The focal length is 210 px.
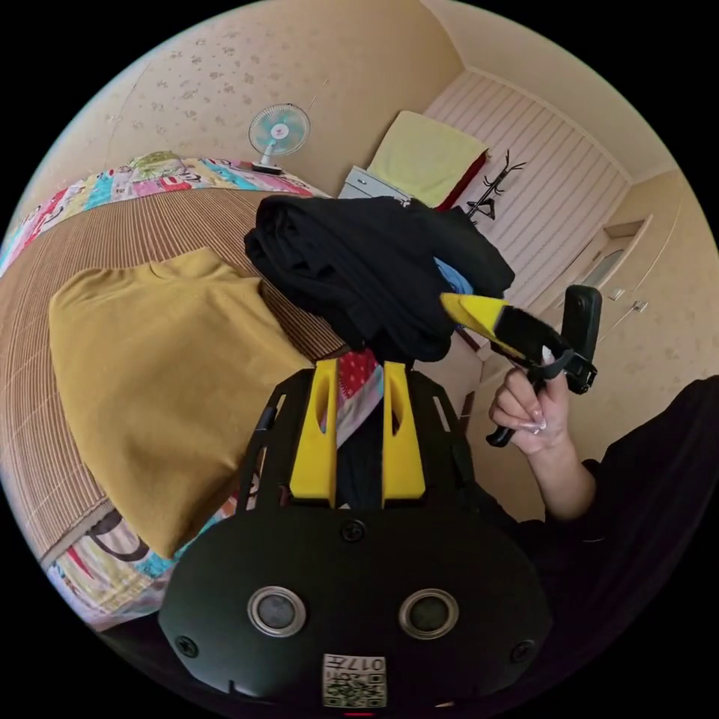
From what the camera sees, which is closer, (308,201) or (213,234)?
(308,201)

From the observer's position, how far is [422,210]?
15.80 inches

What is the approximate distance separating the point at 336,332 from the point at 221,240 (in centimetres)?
36.2

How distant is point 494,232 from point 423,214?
2087 millimetres

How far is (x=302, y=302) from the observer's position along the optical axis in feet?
1.132

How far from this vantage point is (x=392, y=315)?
0.308 meters

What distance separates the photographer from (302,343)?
314 millimetres

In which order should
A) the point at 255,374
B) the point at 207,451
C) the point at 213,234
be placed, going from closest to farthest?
the point at 207,451
the point at 255,374
the point at 213,234

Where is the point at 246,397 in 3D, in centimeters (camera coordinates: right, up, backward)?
(-13.4, -3.5, -22.1)

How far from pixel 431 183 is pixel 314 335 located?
218.2 centimetres

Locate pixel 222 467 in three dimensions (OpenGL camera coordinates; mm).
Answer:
(-144, -103, -175)

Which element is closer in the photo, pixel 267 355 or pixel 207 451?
pixel 207 451

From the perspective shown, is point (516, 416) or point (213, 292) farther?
point (213, 292)

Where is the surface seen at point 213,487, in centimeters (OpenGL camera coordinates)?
(-15.3, -12.4, -16.3)

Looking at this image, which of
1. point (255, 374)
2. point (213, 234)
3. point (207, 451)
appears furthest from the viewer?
point (213, 234)

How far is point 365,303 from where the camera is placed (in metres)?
0.300

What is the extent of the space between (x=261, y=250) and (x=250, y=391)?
28.3cm

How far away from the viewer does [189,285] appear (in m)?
0.253

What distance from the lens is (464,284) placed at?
15.95 inches

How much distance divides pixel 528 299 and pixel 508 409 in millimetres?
2428

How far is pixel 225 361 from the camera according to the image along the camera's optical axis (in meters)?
0.229

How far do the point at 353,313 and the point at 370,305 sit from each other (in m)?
0.027

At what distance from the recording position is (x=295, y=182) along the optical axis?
0.982 metres
